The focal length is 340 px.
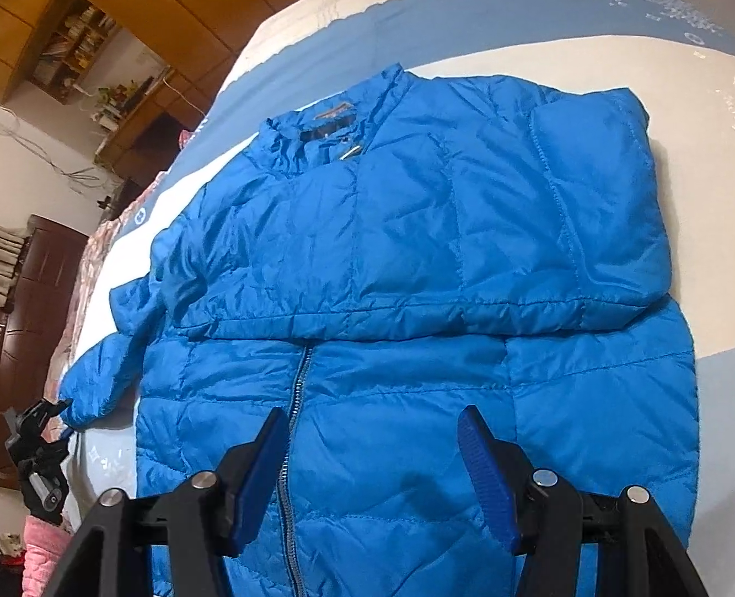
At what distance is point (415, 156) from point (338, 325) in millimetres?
134

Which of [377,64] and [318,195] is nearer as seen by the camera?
[318,195]

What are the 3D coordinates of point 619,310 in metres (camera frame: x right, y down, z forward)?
(0.126, 0.003, 0.135)

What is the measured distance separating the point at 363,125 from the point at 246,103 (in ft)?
1.01

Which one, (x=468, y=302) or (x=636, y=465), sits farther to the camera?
(x=468, y=302)

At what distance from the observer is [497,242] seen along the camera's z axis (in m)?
0.18

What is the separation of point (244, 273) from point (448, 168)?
6.94 inches

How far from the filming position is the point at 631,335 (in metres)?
0.13

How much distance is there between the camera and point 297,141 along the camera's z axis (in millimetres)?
313

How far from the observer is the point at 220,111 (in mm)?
504

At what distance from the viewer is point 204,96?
5.748 ft

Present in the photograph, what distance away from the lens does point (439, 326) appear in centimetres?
17.4

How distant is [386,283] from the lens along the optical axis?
198 mm

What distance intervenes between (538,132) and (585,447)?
0.642ft

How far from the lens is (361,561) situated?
13.5 centimetres

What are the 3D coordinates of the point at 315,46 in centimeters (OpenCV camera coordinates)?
(-8.7, -42.5, 44.8)

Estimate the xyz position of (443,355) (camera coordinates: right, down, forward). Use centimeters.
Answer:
(3.8, 2.9, 16.6)

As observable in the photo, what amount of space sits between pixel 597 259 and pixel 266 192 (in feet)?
0.89

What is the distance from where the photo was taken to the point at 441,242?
0.19 meters

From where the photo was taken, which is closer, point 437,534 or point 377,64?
point 437,534

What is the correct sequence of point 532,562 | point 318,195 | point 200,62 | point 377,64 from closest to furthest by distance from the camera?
point 532,562 → point 318,195 → point 377,64 → point 200,62

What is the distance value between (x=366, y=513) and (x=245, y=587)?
0.395ft

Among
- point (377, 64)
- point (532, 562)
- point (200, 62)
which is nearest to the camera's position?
point (532, 562)
